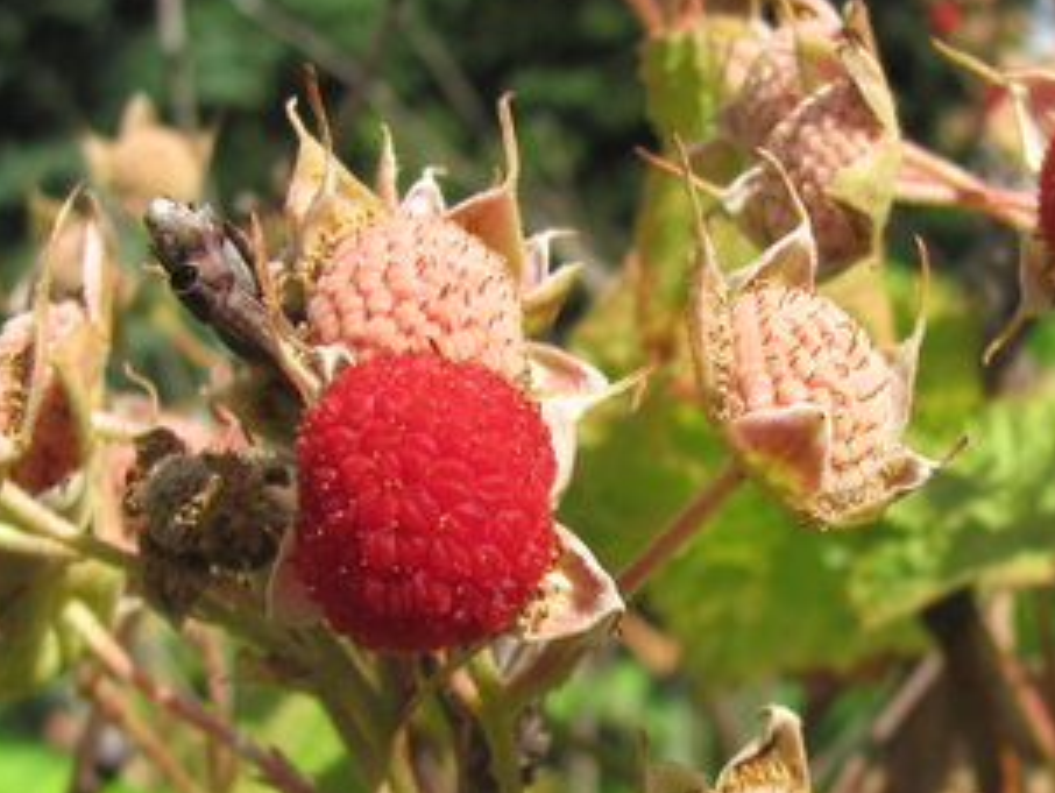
[request] The red ripe raspberry @ (420, 504) or the spot at (752, 564), which one's closer? Tell me briefly.
[reply] Should be the red ripe raspberry @ (420, 504).
[request] depth of the berry with dried sepals @ (805, 386)
(Unit: cm) Tell me briefly.
[reply] Depth: 16.0cm.
[request] What's the camera depth reading for the spot at (1014, 766)? (Unit: cm) Answer in a sentence.
[reply] I'd estimate 22.9cm.
[request] distance from camera to the spot at (766, 424)? (Unit: cm) Tell me briefly.
[reply] Close to 15.8cm.
[request] Please report the distance between the lens and the spot at (759, 641). (Unit: cm) Answer in a sentence.
[reply] Its depth is about 24.0cm.
[request] Tell me the distance between the berry with dried sepals @ (805, 386) and the red ripe raspberry @ (420, 504). (Unit: cm) Answer in a sentence.
[reply] I get 2.7cm.
